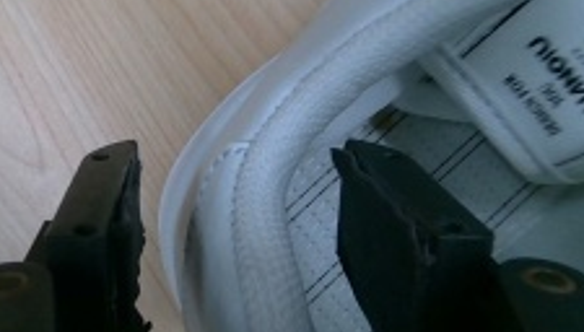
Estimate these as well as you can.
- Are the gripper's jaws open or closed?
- Open
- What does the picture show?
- A close-up of a white shoe on a light wooden surface, with one black gripper finger outside its rim and the other over its inside.
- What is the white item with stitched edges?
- A shoe
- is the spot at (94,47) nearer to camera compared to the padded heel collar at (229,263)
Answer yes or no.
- no
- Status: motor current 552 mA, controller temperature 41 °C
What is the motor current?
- The motor current is 552 mA.
